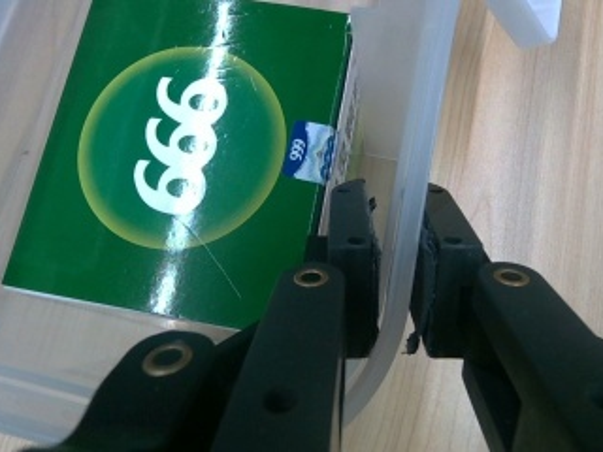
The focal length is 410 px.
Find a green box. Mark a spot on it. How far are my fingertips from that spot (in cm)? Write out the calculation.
Where the fingertips would meet: at (376, 208), depth ≈ 10.8 cm
Green box: at (170, 219), depth ≈ 10.0 cm
Ahead = object depth − fingertip depth = 10.0 − 10.8 = -0.8 cm
Right of the fingertips ≈ -5.1 cm
Down from the fingertips ≈ 0.3 cm
Straight-line distance = √(ahead² + right² + down²) = √((-0.8)² + (-5.1)² + 0.3²) = 5.2 cm
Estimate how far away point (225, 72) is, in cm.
10.7
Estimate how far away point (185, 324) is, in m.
0.097
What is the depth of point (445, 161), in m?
0.182
